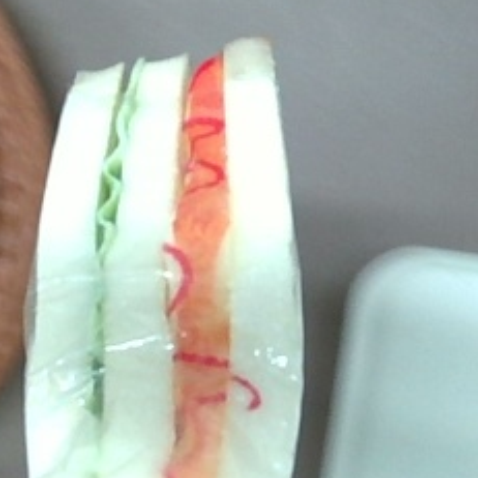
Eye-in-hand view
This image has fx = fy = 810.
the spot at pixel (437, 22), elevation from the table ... 0 centimeters.
